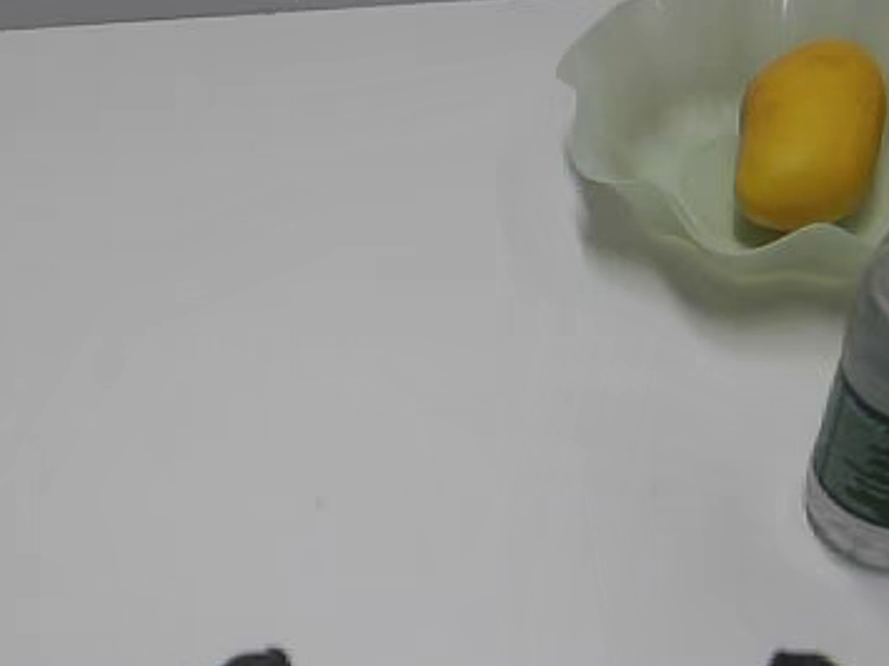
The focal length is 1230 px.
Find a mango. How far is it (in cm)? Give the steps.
Location: (815, 106)
Endpoints: (742, 127), (879, 142)
Size in the image = √((879 - 742)² + (142 - 127)²) = 138 px
Real size ≈ 5.9 cm
Distance = focal length · real size / size in the image = 1230 · 5.9 / 138 = 52.6 cm
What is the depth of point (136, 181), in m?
0.584
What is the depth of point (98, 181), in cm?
58.4
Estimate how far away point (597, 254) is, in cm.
54.7
